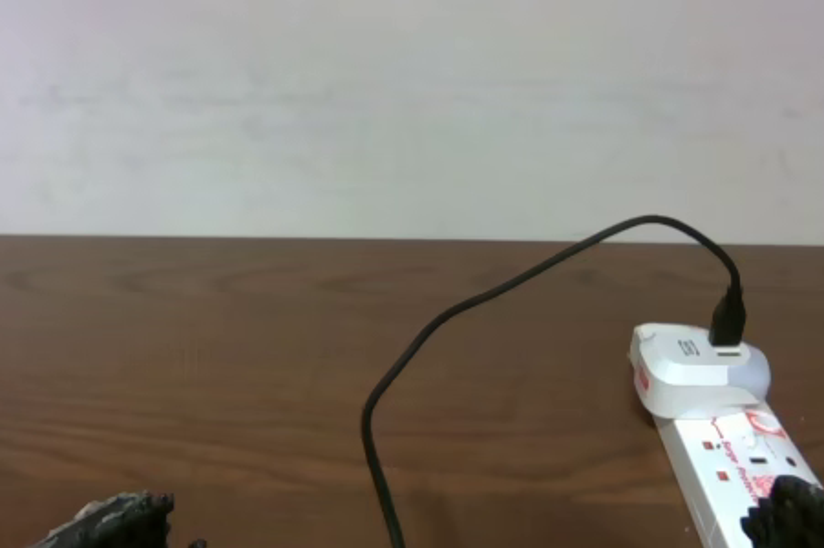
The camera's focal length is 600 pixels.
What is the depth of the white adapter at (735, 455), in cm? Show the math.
True size ≈ 6.8 cm
Edge pixels: (678, 480), (786, 434)
Size in the image = √((786 - 678)² + (480 - 434)²) = 117 px
Distance from the camera = focal length × true size / size in the image = 600 × 6.8 / 117 = 34.9 cm
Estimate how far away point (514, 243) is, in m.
0.610
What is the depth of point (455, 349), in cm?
44.5
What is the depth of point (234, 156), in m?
0.591
